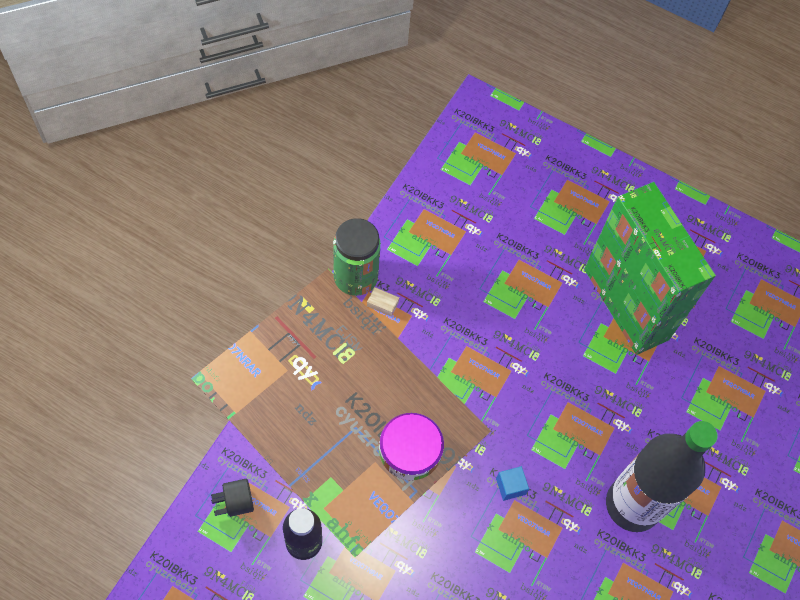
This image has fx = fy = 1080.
- depth at the plug seen at 234,498: 1.37 metres.
- the box seen at 647,268 depth value: 1.40 metres.
- measured distance the box seen at 647,268 to pixel 512,483: 0.33 metres.
- the jar seen at 356,256 distance from lens: 1.44 metres.
